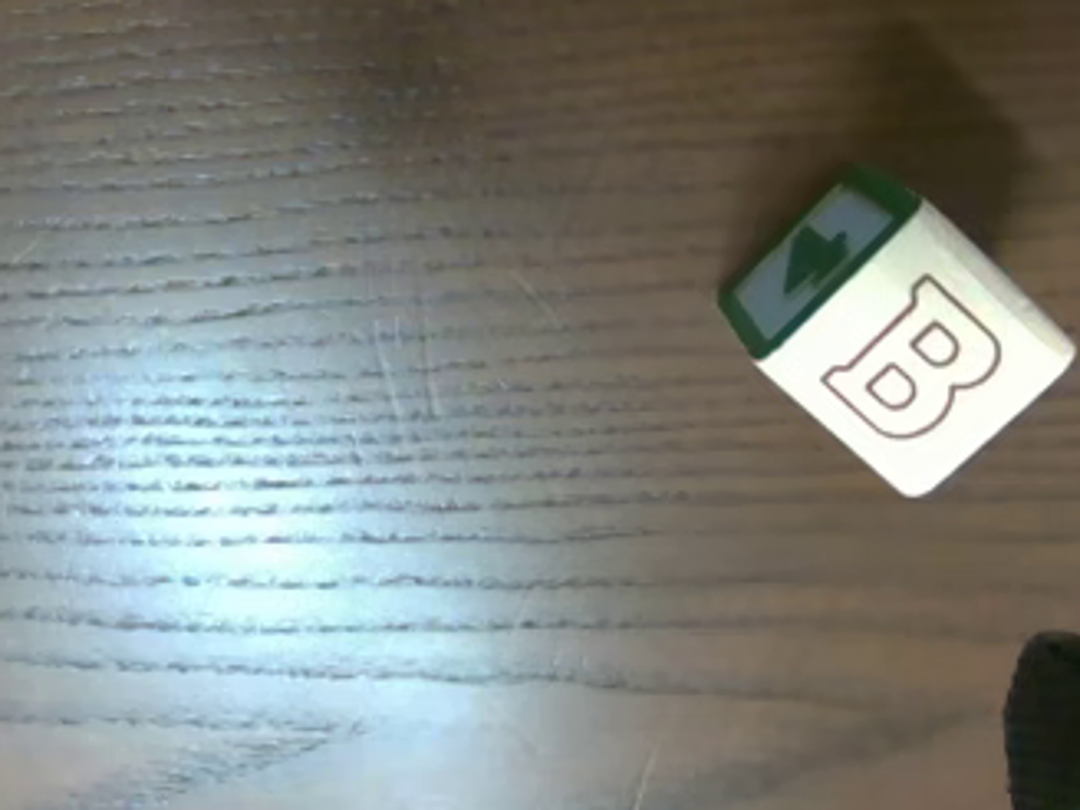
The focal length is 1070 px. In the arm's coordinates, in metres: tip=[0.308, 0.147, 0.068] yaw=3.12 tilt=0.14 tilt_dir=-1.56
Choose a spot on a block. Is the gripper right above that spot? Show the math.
Block: at (897, 334)
Where the gripper would land: (479, 403)
Offset right in the image ≈ 0.053 m
Offset up in the image ≈ 0.022 m
Image right, in the arm's axes = (cos(yaw), sin(yaw)) = (cos(3.12), sin(3.12)) = (-1.000, 0.022)
Image up, in the arm's axes = (-sin(yaw), cos(yaw)) = (-0.022, -1.000)
Move = offset right × image right + offset up × image up = 0.053 × (-1.000, 0.022) + 0.022 × (-0.022, -1.000) = (-0.053, -0.021) m
Goal = tip + move = (0.308, 0.147) + (-0.053, -0.021) = (0.255, 0.126) m
Length of the move = √((-0.053)² + (-0.021)²) = 0.057 m
Lined up (within 0.02 m)? 0.057 ≥ 0.02, so no
